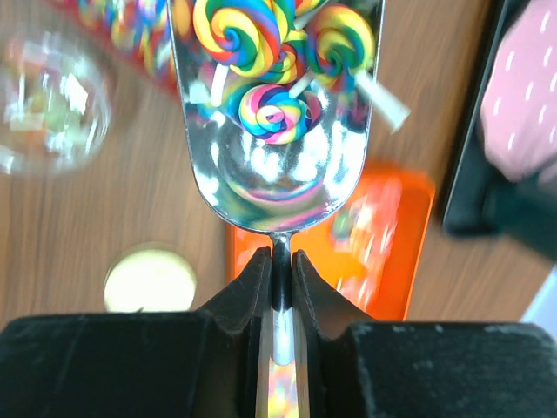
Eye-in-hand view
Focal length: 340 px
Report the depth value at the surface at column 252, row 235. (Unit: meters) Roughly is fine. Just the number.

0.33

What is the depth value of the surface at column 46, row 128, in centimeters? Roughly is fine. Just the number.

26

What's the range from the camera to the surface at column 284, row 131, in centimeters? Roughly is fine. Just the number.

11

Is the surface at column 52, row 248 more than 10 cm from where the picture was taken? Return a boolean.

True

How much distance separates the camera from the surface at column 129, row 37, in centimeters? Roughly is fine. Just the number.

25

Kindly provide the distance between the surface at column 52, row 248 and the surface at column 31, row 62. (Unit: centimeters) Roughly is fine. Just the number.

15

